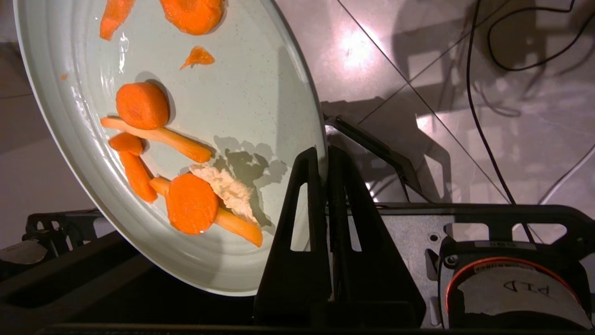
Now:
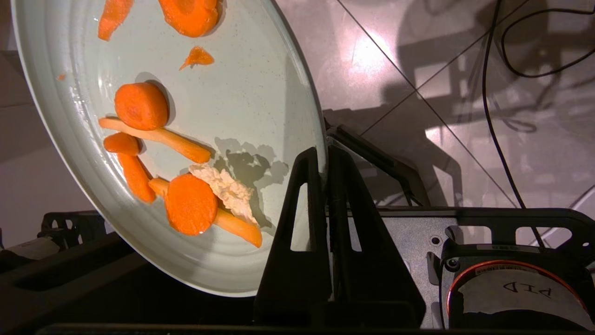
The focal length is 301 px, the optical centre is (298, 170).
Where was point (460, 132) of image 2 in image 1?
[449, 122]
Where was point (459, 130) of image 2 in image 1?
[449, 119]
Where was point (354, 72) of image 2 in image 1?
[350, 66]
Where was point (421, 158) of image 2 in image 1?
[413, 148]
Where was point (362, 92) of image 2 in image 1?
[357, 84]
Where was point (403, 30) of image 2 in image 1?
[397, 25]
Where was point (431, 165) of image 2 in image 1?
[422, 154]
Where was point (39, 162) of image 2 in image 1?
[32, 155]
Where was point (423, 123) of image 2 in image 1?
[415, 114]
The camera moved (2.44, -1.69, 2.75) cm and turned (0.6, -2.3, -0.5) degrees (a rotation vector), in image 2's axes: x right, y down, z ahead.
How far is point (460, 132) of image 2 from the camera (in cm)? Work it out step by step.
Same point in image 1: (449, 122)
Lens distortion: small
Corrected for the turn = (449, 122) rotated by (-0.6, 2.3, 0.5) degrees = (465, 126)
Parallax in y = 126 - 132 = -6 px, too small to triangulate
Depth ≈ 63.0 cm
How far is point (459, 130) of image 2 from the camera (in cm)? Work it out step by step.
Same point in image 1: (449, 119)
Lens distortion: small
Corrected for the turn = (449, 119) rotated by (-0.6, 2.3, 0.5) degrees = (465, 123)
Parallax in y = 123 - 130 = -7 px, too small to triangulate
Depth ≈ 62.8 cm
